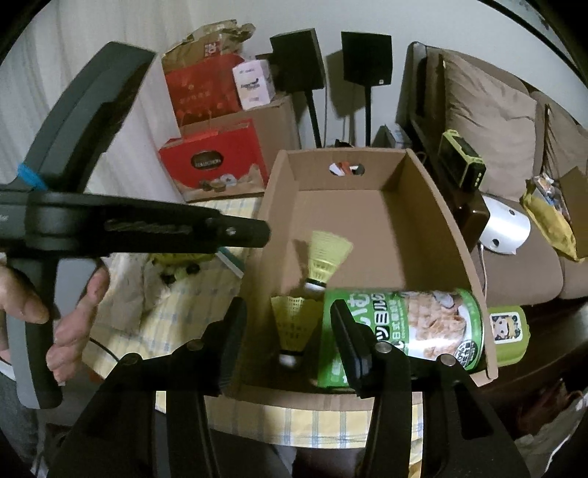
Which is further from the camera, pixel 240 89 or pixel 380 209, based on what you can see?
pixel 240 89

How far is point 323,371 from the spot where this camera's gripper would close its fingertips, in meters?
0.065

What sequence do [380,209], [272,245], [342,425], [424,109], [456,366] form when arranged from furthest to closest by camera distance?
[424,109] → [380,209] → [272,245] → [342,425] → [456,366]

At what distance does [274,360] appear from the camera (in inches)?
9.15

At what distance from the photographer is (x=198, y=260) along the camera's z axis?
0.351 meters

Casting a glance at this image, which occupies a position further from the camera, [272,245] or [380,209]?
[380,209]

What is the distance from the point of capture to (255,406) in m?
0.204

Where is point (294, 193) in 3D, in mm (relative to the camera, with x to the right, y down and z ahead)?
(11, -91, 402)

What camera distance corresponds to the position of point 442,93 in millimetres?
559

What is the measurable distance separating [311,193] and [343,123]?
75.9 cm

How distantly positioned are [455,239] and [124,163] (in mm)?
697

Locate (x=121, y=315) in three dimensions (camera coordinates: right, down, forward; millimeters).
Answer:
(-274, 118, 284)

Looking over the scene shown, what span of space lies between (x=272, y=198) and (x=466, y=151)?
449 mm

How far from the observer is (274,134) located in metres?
0.662

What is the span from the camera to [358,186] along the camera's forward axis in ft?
1.308

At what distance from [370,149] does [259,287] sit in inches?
11.36

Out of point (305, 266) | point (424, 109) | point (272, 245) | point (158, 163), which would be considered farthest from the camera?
point (424, 109)

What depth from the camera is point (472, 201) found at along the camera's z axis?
36.9cm

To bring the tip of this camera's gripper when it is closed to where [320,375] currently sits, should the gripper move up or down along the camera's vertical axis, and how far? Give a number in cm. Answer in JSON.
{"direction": "down", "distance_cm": 6.2}

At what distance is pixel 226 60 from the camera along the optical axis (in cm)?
49.5

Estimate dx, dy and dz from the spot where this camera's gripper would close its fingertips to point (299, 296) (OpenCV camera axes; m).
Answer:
(0.014, 0.031, 0.158)

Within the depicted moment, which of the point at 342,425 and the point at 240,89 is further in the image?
the point at 240,89

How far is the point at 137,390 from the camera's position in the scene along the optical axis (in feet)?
0.164

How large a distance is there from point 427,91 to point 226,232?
3.287ft

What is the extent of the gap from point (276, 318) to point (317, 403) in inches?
4.38

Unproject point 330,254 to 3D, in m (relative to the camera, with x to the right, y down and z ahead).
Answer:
(0.048, 0.013, 0.253)

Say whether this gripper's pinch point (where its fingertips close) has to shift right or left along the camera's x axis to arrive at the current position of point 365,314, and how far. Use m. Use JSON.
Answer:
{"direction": "right", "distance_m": 0.057}
